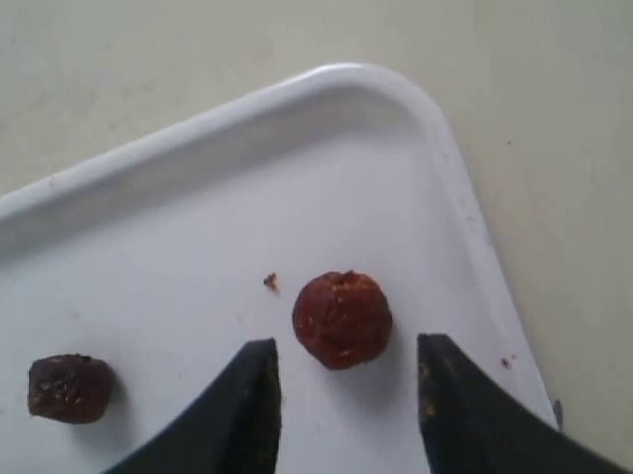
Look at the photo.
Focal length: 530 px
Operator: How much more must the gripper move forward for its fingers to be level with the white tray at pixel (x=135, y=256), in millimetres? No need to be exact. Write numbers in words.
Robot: Fifty-seven millimetres
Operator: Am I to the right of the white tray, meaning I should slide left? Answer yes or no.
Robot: Yes
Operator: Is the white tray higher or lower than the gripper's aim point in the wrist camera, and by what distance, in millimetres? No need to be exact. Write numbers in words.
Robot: Five millimetres up
